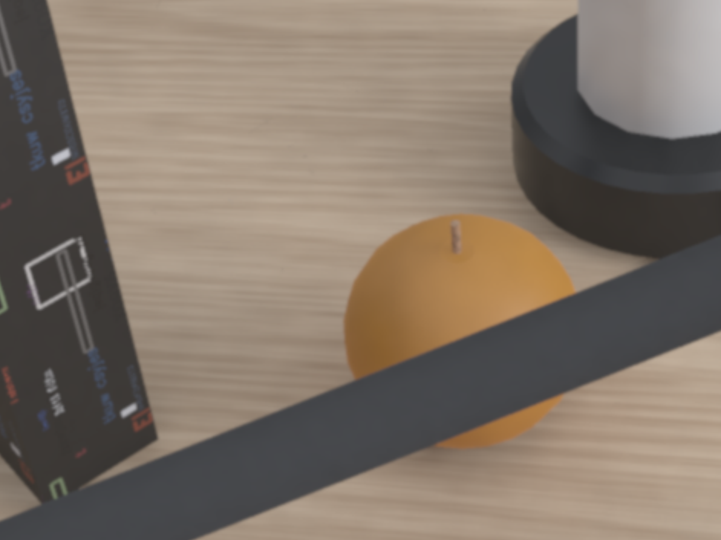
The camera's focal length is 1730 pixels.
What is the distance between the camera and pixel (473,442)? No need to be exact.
Around 479 mm.
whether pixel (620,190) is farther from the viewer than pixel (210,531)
Yes.
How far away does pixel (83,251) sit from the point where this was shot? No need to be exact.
Around 453 mm.
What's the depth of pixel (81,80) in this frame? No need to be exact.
Around 648 mm.
